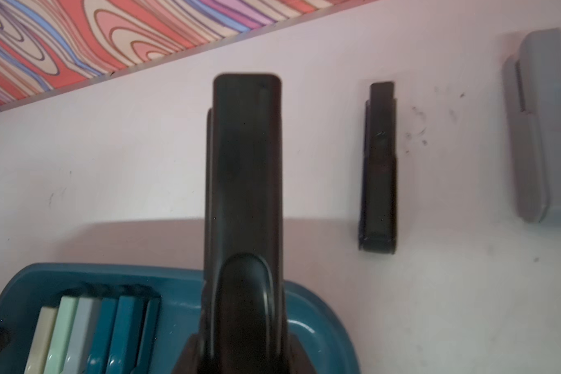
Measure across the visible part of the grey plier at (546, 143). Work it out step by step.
Actual size ~ 14.6 cm
Edge pixels: (533, 31), (557, 226)
Size in pixels = sqrt((557 - 533)**2 + (226 - 31)**2) = 196 px
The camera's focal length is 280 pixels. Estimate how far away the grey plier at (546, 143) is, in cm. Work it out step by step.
Depth = focal length * actual size / size in pixels = 280 * 14.6 / 196 = 20.9 cm
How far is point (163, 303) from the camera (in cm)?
28.5
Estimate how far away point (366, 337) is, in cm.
21.8
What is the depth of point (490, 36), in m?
0.267
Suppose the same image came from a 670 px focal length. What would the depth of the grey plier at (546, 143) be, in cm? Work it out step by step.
Depth = focal length * actual size / size in pixels = 670 * 14.6 / 196 = 49.9 cm
